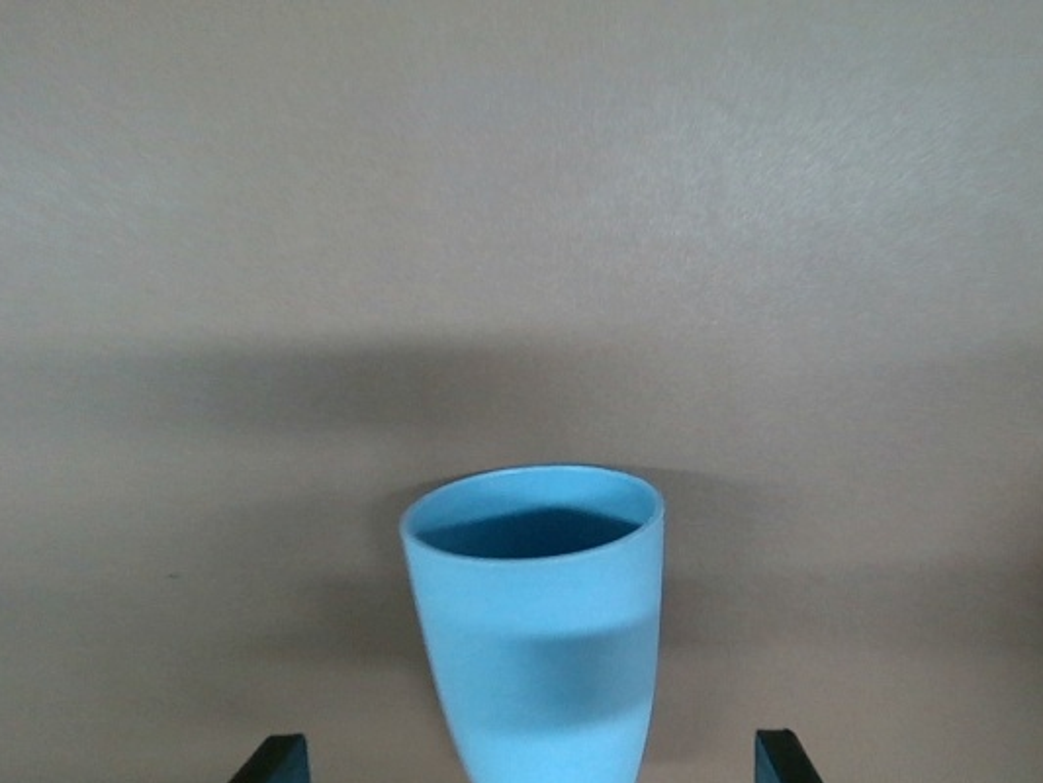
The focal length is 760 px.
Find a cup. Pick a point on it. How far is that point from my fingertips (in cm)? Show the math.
Where the fingertips would meet: pixel (534, 748), depth ≈ 16.4 cm
Cup: pixel (550, 703), depth ≈ 22.2 cm
Forward = object depth − fingertip depth = 22.2 − 16.4 = 5.8 cm
Right of the fingertips ≈ 0.1 cm
Down from the fingertips ≈ 0.8 cm
Distance = √(forward² + right² + down²) = √(5.8² + 0.1² + 0.8²) = 5.9 cm
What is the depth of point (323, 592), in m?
0.278
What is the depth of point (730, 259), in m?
0.245
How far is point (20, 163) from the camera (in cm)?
24.2
